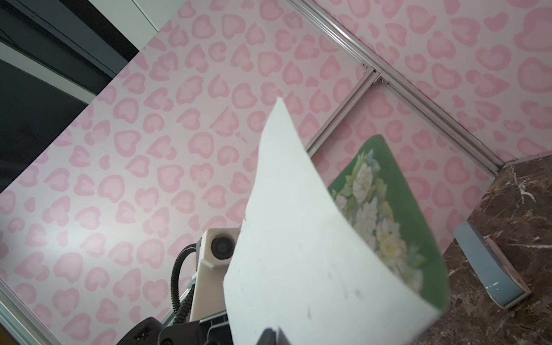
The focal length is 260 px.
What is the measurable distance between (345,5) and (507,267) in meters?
0.635

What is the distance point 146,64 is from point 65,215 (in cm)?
43.4

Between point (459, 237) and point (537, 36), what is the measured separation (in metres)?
0.326

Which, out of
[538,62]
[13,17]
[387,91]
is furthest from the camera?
[13,17]

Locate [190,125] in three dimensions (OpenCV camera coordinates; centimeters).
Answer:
(-22.9, -12.1, 74.4)

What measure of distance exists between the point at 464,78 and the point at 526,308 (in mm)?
433

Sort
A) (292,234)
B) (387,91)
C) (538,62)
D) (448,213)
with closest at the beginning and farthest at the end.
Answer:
(292,234) < (538,62) < (448,213) < (387,91)

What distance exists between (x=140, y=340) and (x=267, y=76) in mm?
642

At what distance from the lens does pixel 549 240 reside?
319mm

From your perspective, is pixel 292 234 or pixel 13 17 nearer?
pixel 292 234

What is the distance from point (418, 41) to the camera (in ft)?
1.772

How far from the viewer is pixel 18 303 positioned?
705 millimetres

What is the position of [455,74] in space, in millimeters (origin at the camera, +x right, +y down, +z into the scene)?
(401, -204, 523)

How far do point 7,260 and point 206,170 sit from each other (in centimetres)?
53.3

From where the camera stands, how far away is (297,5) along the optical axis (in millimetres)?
744

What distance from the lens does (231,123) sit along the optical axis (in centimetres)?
73.2

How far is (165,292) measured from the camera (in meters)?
0.678

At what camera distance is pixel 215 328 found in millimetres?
178

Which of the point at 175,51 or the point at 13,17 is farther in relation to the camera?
the point at 13,17

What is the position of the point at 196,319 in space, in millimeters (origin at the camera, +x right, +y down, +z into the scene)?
(-61, 109, 210)

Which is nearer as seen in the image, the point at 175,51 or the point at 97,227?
the point at 97,227

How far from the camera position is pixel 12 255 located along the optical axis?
737 millimetres

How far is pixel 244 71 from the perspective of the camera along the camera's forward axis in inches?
29.52
